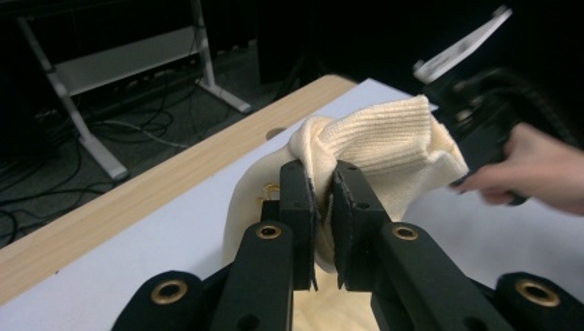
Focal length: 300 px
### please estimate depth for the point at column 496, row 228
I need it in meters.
About 0.363 m

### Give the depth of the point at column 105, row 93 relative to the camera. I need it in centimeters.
About 179.3 cm

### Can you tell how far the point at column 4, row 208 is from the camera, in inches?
About 48.8 in

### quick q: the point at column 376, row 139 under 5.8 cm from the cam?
No

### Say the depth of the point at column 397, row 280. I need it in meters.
About 0.060 m

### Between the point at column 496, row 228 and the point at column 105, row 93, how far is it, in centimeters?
About 205.2 cm

